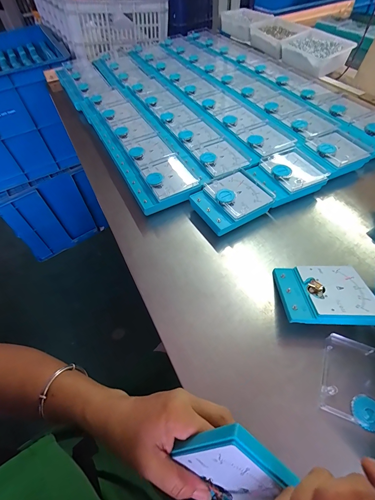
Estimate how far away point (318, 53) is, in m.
0.681
